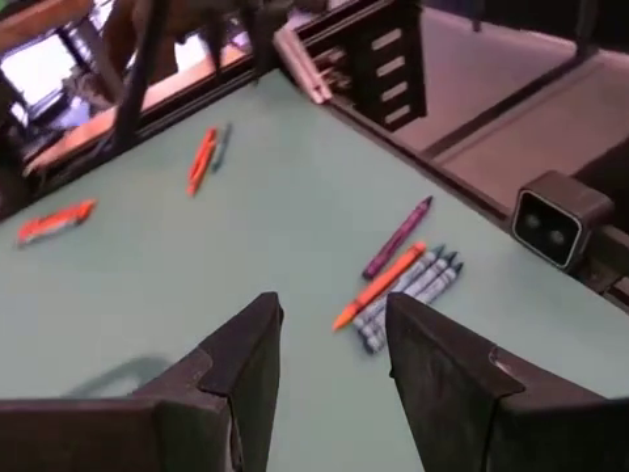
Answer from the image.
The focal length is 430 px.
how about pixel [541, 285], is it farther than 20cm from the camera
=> Yep.
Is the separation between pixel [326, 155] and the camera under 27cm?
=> Nope.
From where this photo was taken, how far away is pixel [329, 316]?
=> I'd estimate 30.2cm.
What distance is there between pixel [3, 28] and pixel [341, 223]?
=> 157.6cm or so.
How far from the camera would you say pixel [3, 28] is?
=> I'd say 133.3cm.
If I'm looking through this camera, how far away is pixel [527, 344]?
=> Its depth is about 25.5cm.
